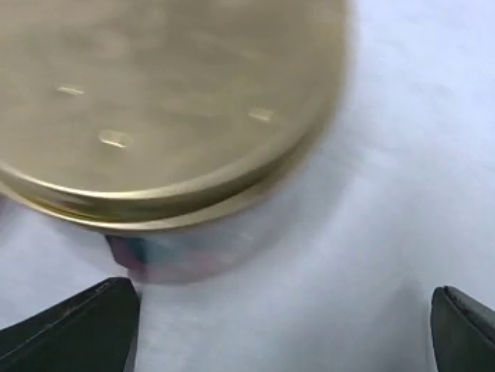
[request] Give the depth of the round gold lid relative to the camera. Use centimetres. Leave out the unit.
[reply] 9.9
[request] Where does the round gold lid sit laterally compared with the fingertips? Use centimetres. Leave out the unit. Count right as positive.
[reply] -2.5
